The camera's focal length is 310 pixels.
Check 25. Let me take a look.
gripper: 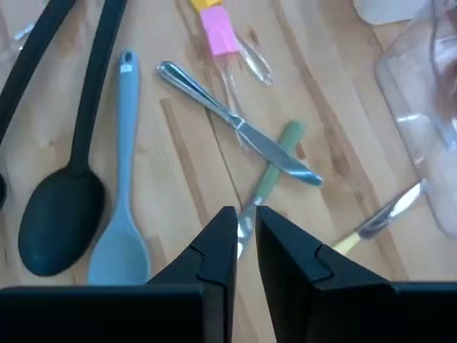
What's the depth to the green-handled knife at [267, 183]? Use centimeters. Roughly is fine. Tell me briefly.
Estimated at 33 cm.
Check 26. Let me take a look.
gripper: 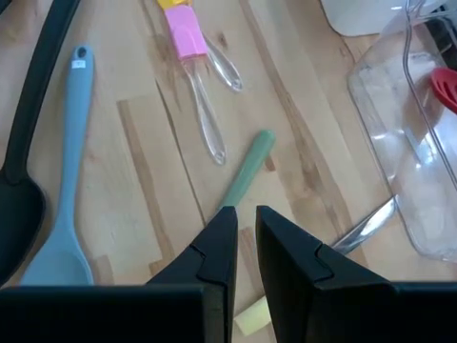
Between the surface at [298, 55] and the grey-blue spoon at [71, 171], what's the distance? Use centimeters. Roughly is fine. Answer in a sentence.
It comes to 27 cm.
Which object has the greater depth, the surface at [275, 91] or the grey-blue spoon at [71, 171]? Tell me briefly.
The surface at [275, 91].
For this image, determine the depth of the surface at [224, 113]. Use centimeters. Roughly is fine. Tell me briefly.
About 32 cm.
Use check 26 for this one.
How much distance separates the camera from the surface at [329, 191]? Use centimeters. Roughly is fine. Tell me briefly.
Around 32 cm.
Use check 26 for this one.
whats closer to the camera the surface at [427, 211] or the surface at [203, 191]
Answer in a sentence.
Pretty sure it's the surface at [203, 191].
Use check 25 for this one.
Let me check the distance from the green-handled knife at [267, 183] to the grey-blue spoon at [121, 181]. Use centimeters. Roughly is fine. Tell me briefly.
Roughly 15 cm.
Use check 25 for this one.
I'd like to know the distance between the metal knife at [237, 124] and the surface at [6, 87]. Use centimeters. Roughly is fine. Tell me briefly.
Around 23 cm, point to point.
